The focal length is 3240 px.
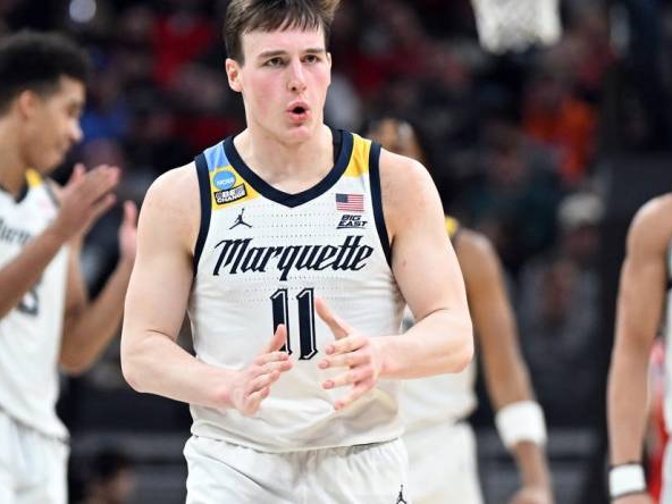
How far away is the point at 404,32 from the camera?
1334 inches

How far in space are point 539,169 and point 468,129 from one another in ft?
7.40

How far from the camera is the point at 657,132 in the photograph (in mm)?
20517

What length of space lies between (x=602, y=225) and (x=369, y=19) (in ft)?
48.4

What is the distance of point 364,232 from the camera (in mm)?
9712

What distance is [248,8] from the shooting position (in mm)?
9709

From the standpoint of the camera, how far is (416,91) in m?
32.3

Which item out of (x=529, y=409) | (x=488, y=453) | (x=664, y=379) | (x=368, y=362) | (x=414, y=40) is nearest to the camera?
(x=368, y=362)

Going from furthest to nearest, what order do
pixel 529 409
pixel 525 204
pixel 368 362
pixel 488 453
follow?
1. pixel 525 204
2. pixel 488 453
3. pixel 529 409
4. pixel 368 362

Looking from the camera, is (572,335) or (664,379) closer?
(664,379)

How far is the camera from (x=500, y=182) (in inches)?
1155

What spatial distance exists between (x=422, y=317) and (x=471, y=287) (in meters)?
6.02

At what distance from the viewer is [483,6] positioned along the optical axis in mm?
23197

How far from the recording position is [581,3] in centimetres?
3487

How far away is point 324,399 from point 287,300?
0.32m

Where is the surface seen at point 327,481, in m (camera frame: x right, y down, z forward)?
(-0.03, 0.68, 9.62)

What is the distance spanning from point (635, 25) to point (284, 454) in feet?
37.3

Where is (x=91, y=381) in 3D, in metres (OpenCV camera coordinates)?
(-1.94, 1.03, 25.74)

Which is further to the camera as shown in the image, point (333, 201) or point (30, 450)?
point (30, 450)

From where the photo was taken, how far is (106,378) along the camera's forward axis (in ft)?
84.6

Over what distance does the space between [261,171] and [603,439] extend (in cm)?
1088

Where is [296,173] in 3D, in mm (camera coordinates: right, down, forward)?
(-120, -242, 9937)
